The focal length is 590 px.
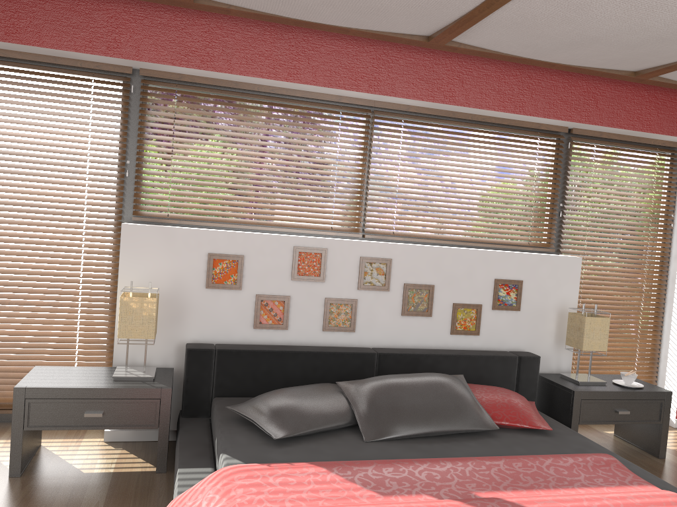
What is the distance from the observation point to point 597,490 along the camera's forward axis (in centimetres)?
227

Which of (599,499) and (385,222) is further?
(385,222)

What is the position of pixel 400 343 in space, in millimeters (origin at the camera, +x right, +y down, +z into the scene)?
(386, 558, 3623)

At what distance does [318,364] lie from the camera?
330 cm

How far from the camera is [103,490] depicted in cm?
265

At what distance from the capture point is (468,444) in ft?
8.96

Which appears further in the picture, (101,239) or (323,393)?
(101,239)

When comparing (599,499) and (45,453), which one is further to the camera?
(45,453)

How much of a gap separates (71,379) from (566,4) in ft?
9.58

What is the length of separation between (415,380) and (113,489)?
4.93 feet

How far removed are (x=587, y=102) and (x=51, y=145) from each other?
3.39 meters

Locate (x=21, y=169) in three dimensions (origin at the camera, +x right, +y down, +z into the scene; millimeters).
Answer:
(-1807, -477, 3341)

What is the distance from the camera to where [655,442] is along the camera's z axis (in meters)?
3.66

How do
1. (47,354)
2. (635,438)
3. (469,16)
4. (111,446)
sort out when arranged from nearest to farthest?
(469,16) → (111,446) → (47,354) → (635,438)

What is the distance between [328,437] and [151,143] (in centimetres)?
198

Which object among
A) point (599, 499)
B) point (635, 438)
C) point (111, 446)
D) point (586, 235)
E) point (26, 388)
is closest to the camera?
point (599, 499)

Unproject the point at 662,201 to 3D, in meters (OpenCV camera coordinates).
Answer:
(2.43, -0.39, 4.39)

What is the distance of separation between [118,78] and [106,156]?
0.46m

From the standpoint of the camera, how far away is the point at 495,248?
409 cm

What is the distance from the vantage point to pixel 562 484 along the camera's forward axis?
2288mm

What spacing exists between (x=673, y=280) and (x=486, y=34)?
8.34 ft

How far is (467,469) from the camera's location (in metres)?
2.35

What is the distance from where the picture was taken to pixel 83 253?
339cm
